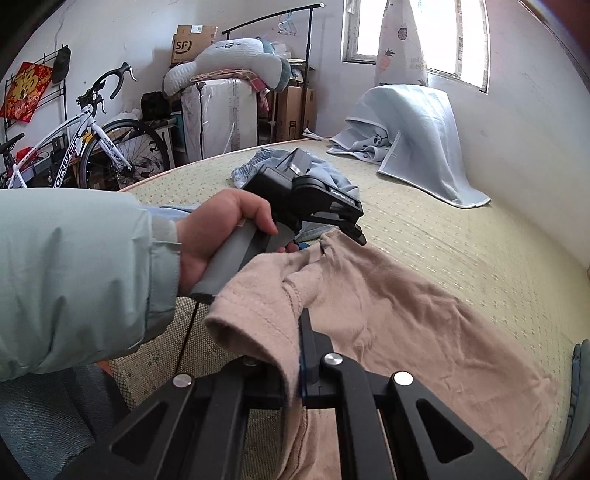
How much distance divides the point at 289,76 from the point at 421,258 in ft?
3.642

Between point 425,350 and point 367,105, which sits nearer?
point 425,350

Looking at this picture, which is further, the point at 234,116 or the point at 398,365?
the point at 234,116

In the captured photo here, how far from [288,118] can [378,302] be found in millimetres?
1352

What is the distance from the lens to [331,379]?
0.243 ft

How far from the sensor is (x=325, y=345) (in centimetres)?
9.6

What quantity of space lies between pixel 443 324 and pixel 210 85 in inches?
48.19

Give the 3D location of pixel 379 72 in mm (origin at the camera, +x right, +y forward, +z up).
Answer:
(501, 903, 1040)

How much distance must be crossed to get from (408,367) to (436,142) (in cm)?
84.1

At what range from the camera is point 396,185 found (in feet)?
2.182

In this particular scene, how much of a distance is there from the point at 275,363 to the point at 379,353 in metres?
0.205

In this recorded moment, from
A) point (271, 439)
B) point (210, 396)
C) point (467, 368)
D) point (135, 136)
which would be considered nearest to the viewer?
point (210, 396)

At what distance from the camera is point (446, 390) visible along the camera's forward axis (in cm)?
18.4

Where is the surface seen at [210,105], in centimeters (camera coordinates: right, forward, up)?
(-39.3, 87.4, 72.7)

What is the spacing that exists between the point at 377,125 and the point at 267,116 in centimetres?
72.8

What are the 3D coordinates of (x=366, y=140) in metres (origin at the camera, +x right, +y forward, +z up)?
(0.335, 0.884, 0.513)

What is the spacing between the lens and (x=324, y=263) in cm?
33.1

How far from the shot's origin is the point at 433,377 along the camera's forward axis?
20.1 cm

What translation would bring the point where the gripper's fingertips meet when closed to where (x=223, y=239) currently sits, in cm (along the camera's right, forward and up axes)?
(-5.3, 3.8, 4.8)

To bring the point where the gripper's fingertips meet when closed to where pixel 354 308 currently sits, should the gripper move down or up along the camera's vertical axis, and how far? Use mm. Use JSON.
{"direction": "down", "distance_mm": 33}

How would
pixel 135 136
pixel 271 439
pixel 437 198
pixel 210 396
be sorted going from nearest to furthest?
pixel 210 396, pixel 271 439, pixel 437 198, pixel 135 136

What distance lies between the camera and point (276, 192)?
0.201 metres

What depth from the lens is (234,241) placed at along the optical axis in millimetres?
172

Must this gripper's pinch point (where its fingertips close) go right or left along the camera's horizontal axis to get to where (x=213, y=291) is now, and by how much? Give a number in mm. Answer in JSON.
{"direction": "left", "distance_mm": 55}

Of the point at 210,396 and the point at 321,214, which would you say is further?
the point at 321,214

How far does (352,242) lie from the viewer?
35.7cm

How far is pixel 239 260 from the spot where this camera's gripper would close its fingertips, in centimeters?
6.5
